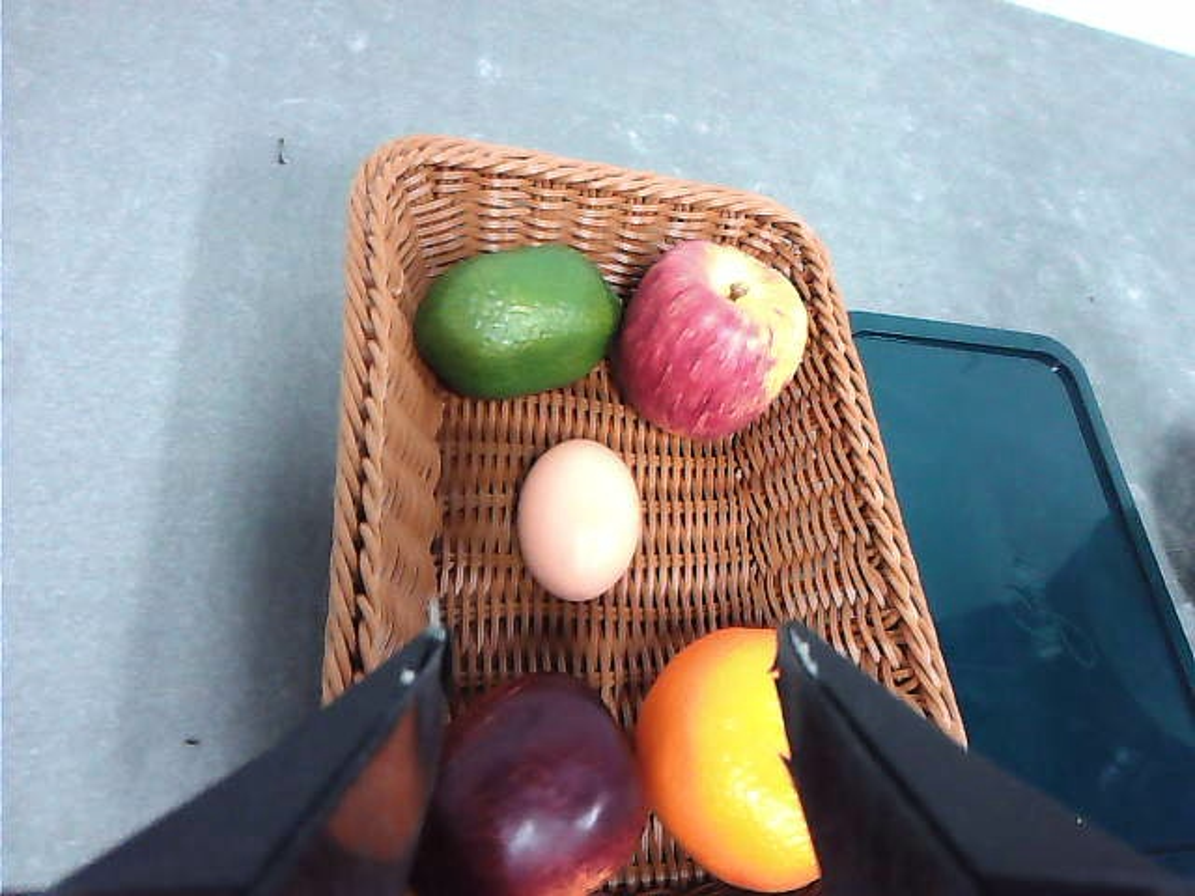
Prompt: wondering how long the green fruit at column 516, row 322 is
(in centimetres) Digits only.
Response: 7.8

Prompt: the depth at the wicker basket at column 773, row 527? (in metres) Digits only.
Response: 0.345

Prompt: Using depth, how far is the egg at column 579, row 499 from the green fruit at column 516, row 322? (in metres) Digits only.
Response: 0.067

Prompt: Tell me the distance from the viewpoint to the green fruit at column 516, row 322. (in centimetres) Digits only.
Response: 30.2

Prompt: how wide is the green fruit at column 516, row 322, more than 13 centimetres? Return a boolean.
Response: false

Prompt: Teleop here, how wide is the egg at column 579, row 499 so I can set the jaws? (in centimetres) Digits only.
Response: 4.4

